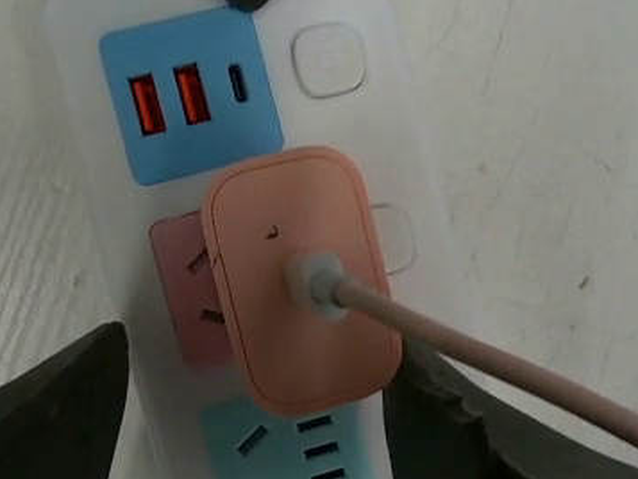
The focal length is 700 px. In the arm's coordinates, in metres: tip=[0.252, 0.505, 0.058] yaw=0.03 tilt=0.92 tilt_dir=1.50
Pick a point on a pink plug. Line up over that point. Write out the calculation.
Pink plug: pixel (301, 281)
Spot straight below the gripper: (253, 342)
Gap right in the picture ≈ 0.003 m
Gap up in the picture ≈ 0.013 m
Picture right, in the arm's axes = (cos(yaw), sin(yaw)) = (cos(0.03), sin(0.03)) = (1.000, 0.030)
Picture up, in the arm's axes = (-sin(yaw), cos(yaw)) = (-0.030, 1.000)
Move = gap right · picture right + gap up · picture up = 0.003 · (1.000, 0.030) + 0.013 · (-0.030, 1.000) = (0.003, 0.013) m
Goal = tip + move = (0.252, 0.505) + (0.003, 0.013) = (0.255, 0.518) m
Distance to move = √(0.003² + 0.013²) = 0.013 m
Already lined up (within 0.02 m)? 0.013 < 0.02, so yes
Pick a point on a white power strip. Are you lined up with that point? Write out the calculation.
White power strip: pixel (327, 58)
Spot straight below the gripper: (253, 342)
Gap right in the picture ≈ 0.016 m
Gap up in the picture ≈ 0.062 m
Picture right, in the arm's axes = (cos(yaw), sin(yaw)) = (cos(0.03), sin(0.03)) = (1.000, 0.030)
Picture up, in the arm's axes = (-sin(yaw), cos(yaw)) = (-0.030, 1.000)
Move = gap right · picture right + gap up · picture up = 0.016 · (1.000, 0.030) + 0.062 · (-0.030, 1.000) = (0.014, 0.062) m
Goal = tip + move = (0.252, 0.505) + (0.014, 0.062) = (0.266, 0.567) m
Distance to move = √(0.014² + 0.062²) = 0.064 m
Lined up (within 0.02 m)? 0.064 ≥ 0.02, so no
